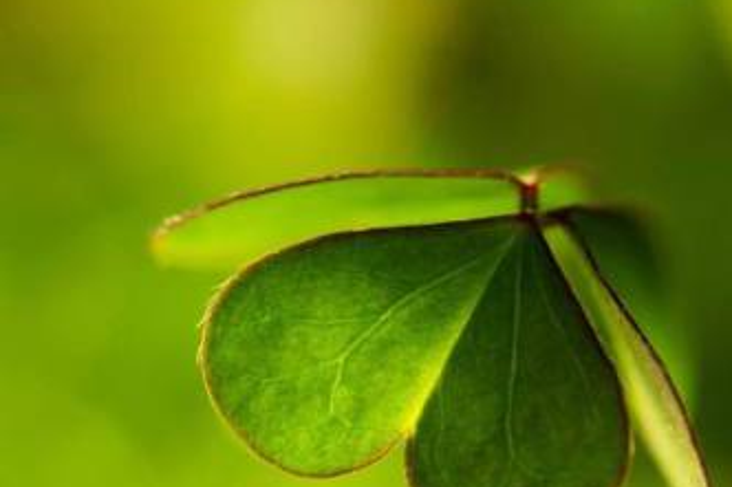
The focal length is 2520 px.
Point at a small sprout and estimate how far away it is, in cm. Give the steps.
Position in the image: (442, 342)
Edges: (155, 236), (697, 448)
Span in pixels = √((697 - 155)² + (448 - 236)²) = 582 px
Physical span ≈ 1.7 cm
Distance from the camera = focal length × physical span / span in pixels = 2520 × 1.7 / 582 = 7.4 cm
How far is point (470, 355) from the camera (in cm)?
7.6
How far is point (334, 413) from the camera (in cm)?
7.4
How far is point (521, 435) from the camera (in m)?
0.073
